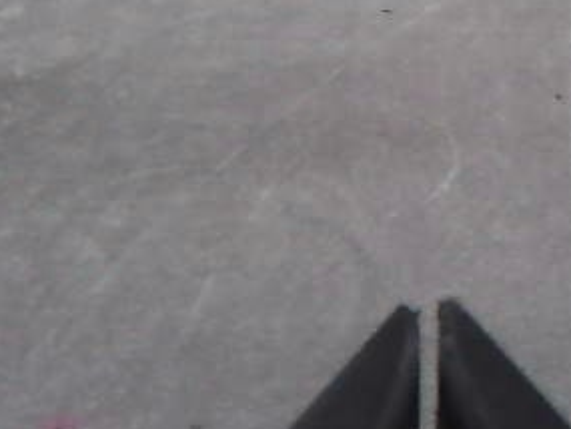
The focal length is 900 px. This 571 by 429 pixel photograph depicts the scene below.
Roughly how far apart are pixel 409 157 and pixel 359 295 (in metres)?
0.078

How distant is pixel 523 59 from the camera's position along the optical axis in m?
0.401

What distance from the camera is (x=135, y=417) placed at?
26.7 centimetres

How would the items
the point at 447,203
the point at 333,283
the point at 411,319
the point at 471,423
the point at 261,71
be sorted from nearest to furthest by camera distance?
the point at 471,423
the point at 411,319
the point at 333,283
the point at 447,203
the point at 261,71

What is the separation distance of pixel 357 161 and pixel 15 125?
0.143 meters

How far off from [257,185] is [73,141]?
0.082m

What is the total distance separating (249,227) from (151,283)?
0.128ft

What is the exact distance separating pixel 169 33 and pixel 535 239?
0.223 metres

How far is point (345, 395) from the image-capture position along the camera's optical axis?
0.328 ft

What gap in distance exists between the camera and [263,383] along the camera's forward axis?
0.888 ft

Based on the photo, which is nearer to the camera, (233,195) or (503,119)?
(233,195)

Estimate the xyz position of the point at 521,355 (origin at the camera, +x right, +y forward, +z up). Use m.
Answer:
(0.070, 0.267, -0.042)

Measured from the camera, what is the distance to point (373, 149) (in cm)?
35.6

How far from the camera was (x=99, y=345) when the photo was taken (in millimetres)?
290

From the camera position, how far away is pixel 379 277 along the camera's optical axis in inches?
11.79

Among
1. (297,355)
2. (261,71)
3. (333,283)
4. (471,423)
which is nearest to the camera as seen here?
(471,423)

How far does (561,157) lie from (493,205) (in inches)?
1.63

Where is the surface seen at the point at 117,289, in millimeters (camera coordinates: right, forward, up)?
(-53, 308, -23)

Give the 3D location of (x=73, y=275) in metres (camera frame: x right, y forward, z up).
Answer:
(-0.068, 0.315, -0.019)

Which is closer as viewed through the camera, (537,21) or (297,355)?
(297,355)

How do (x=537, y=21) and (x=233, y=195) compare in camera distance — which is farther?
(x=537, y=21)

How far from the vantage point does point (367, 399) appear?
9.8 cm

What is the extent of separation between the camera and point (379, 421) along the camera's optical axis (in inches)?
3.67
